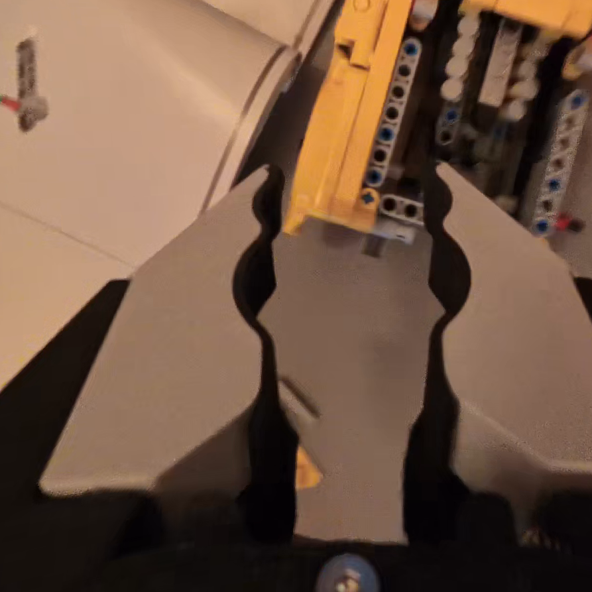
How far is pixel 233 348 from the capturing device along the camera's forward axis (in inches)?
3.28

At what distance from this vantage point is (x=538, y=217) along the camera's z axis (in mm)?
182

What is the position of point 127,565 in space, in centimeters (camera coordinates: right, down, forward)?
(-1.5, 2.5, 5.8)

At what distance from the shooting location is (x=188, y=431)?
73 mm

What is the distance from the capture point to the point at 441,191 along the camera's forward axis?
4.66 inches

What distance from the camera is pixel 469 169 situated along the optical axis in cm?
19.7

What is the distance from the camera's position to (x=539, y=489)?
65 mm

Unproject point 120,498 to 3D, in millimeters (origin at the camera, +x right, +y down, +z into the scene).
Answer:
(-19, 22, 68)

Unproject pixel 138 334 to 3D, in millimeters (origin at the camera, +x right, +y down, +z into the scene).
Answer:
(-23, 5, 87)

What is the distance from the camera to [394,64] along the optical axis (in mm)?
177

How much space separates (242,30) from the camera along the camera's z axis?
20.2 centimetres

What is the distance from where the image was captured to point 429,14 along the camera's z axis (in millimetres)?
172
